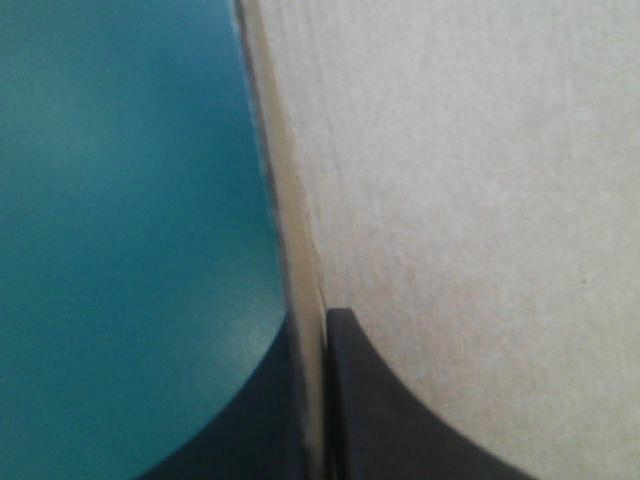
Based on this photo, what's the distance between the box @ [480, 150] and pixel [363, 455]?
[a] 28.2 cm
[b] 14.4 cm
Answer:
[b] 14.4 cm
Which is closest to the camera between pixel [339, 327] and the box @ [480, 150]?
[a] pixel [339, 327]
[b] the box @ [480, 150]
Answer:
[a] pixel [339, 327]
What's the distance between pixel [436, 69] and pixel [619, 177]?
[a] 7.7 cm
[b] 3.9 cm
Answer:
[a] 7.7 cm
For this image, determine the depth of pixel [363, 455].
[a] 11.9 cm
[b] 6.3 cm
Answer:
[b] 6.3 cm
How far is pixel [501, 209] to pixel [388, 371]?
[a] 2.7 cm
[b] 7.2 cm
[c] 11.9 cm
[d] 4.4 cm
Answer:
[c] 11.9 cm
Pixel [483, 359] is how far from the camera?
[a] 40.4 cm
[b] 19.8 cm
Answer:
[b] 19.8 cm
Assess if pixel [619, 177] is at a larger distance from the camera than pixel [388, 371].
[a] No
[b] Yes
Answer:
[b] Yes
